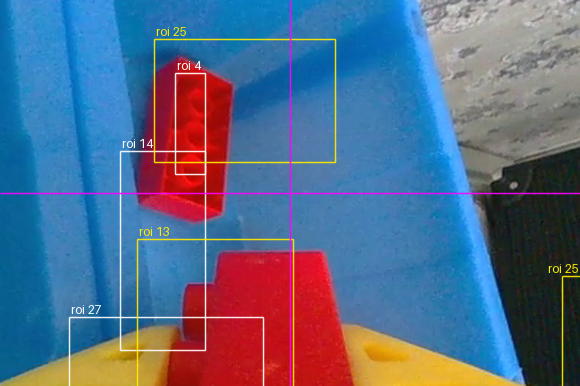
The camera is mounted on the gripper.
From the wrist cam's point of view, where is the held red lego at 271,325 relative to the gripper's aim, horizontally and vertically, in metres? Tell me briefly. I'd say 0.003 m to the right and 0.015 m up.
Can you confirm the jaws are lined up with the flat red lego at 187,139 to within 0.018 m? No
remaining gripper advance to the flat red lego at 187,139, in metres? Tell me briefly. I'd say 0.146 m.
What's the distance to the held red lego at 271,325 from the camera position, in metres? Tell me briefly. Maybe 0.079 m.
